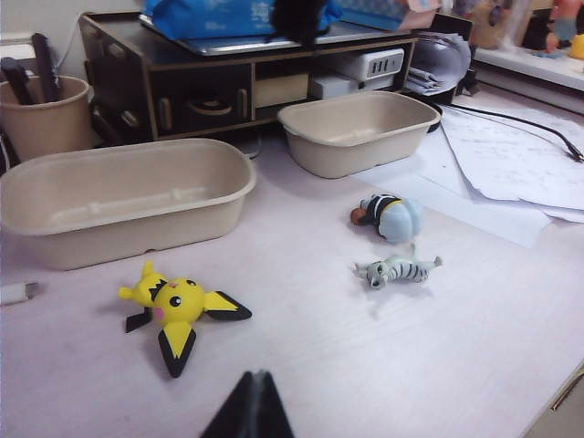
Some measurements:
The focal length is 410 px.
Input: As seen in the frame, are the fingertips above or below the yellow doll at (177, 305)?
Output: below
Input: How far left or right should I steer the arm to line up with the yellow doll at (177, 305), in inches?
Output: 2.6 inches to the left
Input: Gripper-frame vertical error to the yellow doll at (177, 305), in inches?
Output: 3.4 inches down
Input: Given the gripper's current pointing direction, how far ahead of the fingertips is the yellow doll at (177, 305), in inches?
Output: 5.0 inches
